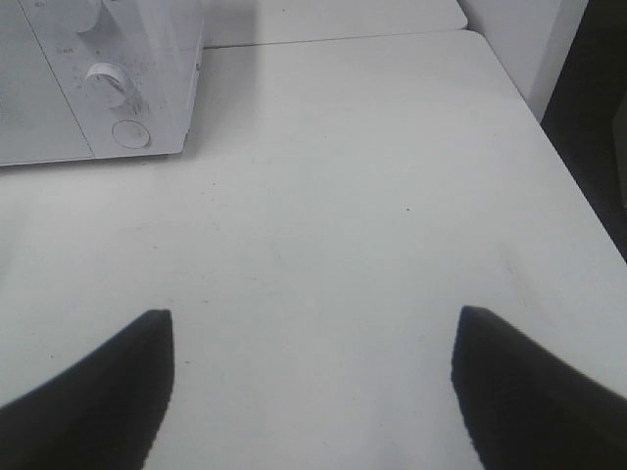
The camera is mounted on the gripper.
What's the range from the camera to point x=442, y=183? -> 51.0 centimetres.
If you stretched a string from point x=433, y=248 straight to point x=85, y=253, how long would it be? -> 32.6 centimetres.
I'm wondering how far point x=404, y=415 is from point x=442, y=183. -> 24.6 centimetres.
